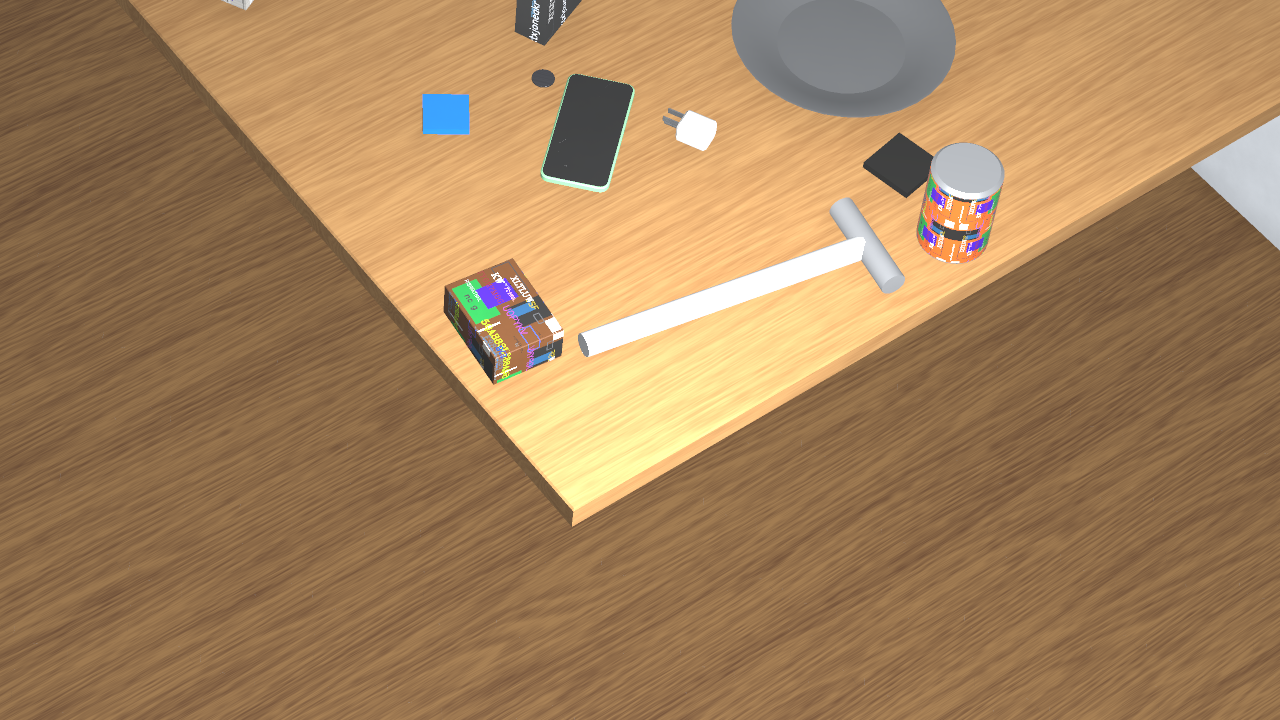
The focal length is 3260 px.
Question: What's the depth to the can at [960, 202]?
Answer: 3.23 metres

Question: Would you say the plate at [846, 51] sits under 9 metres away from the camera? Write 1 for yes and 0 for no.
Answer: 1

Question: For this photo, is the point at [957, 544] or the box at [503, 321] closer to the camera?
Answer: the box at [503, 321]

